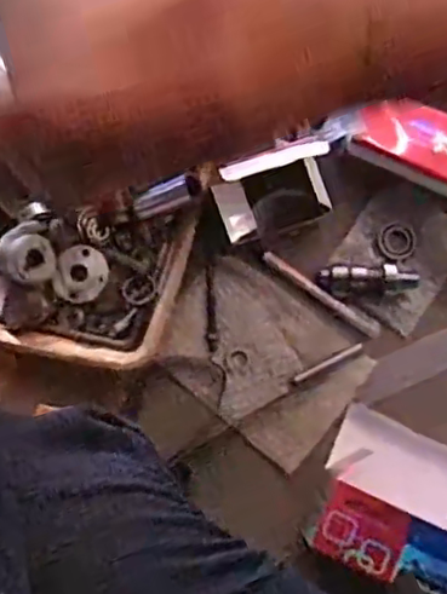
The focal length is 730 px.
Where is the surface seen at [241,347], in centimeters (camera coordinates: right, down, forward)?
(1.7, 4.9, 71.2)

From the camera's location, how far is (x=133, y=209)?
2.293 ft

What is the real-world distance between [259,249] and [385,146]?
15.4 cm

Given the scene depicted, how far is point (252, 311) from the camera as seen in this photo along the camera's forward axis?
2.344 ft

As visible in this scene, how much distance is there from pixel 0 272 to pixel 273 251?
26.2 centimetres

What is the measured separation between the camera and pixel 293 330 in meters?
0.71

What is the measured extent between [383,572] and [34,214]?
449 mm

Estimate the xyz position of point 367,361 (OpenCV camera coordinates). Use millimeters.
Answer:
(140, 62, 716)

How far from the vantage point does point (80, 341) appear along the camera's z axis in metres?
0.68

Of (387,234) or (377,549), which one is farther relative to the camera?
(387,234)

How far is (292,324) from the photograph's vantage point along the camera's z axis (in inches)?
28.09

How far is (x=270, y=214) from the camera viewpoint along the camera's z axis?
70.5cm

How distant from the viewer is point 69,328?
27.38 inches

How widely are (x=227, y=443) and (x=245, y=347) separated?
92 mm

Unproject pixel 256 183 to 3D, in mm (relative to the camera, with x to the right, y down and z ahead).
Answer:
(32, -112, 709)

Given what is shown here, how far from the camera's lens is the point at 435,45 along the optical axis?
23.2 cm

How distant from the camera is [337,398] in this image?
0.71 meters

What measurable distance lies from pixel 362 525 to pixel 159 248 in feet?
1.02

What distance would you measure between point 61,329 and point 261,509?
0.831ft
